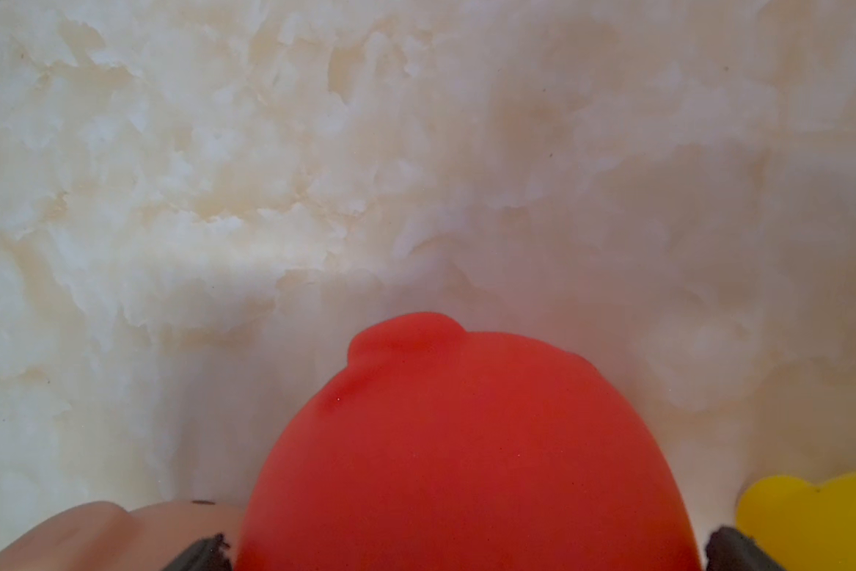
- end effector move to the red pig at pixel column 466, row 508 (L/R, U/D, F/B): Left: 0.00 meters, then up: 0.02 meters, then back: 0.01 meters
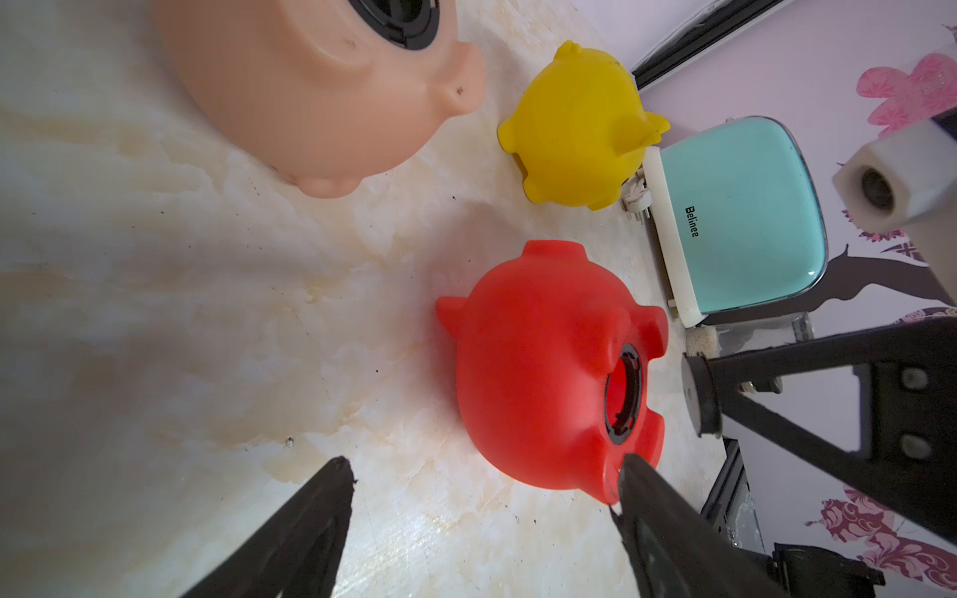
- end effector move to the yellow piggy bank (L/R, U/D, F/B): Right: 0.07 meters, then up: 0.07 meters, then forward: 0.21 meters
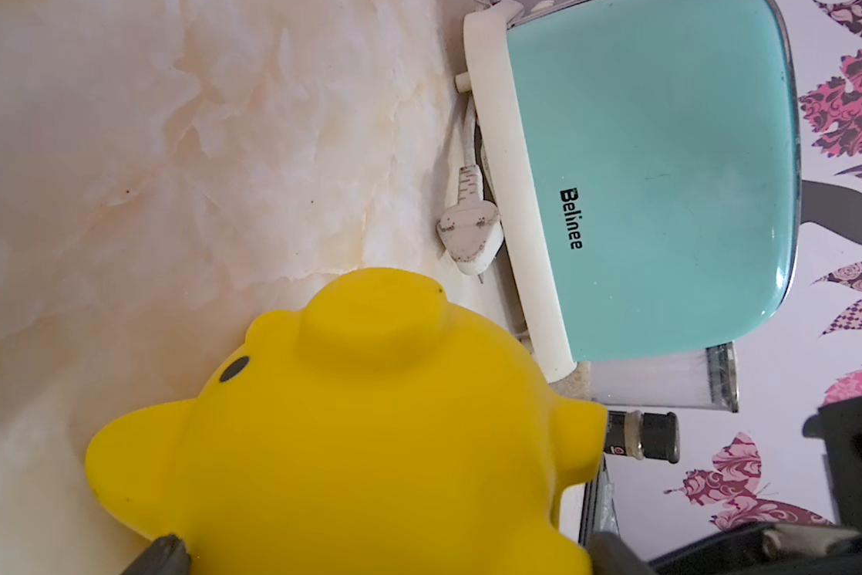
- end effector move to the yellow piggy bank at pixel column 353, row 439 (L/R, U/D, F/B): Left: 0.00 meters, then up: 0.02 meters, then forward: 0.01 meters
